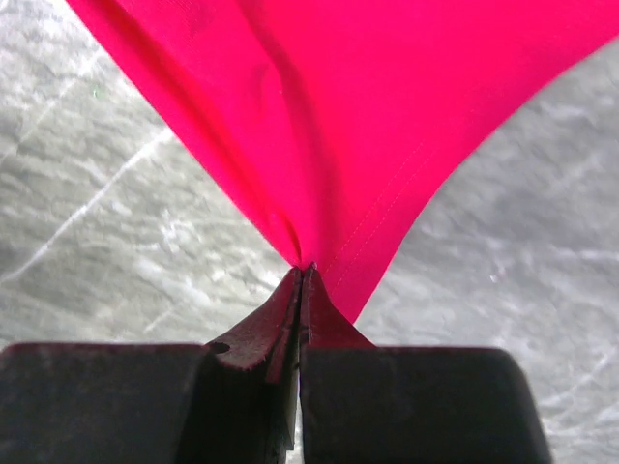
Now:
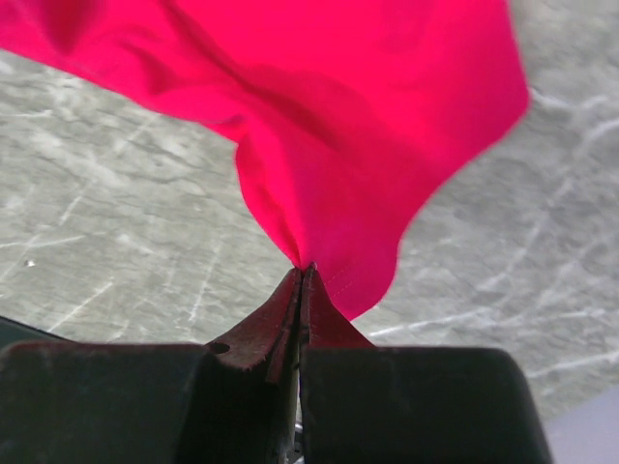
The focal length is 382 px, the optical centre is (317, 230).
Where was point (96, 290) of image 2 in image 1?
hidden
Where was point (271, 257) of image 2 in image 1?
hidden
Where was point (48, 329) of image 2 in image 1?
hidden
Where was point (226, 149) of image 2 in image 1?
hidden
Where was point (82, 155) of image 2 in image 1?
[180, 280]
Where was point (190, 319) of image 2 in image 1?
hidden
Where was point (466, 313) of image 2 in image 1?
hidden
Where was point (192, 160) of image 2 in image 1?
hidden
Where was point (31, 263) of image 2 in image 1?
hidden
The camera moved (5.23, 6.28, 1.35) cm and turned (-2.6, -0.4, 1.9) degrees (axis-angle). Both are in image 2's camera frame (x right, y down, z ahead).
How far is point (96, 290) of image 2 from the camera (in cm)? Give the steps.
Match in image 1: hidden, so can't triangulate
Depth by eye ≈ 26.9 cm
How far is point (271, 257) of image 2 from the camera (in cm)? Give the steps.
Match in image 1: hidden, so can't triangulate
Depth by eye ≈ 23.9 cm
